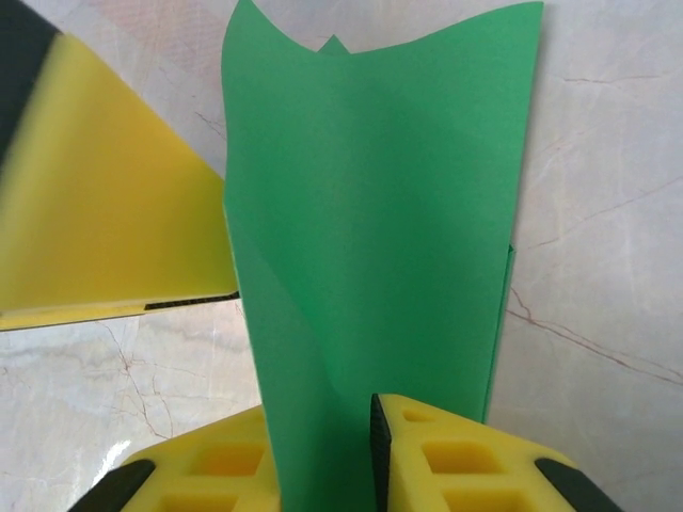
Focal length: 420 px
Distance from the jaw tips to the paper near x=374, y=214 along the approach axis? 3.6 cm
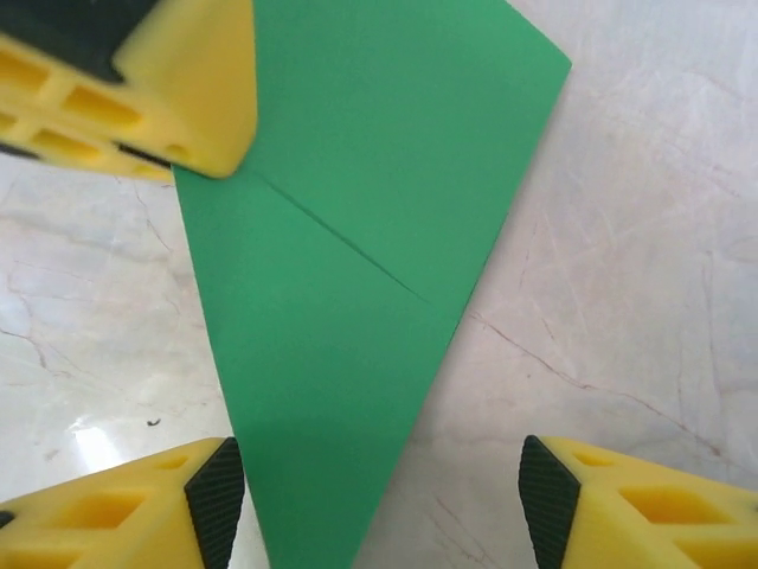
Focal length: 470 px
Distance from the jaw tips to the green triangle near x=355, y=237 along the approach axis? 4.5 cm
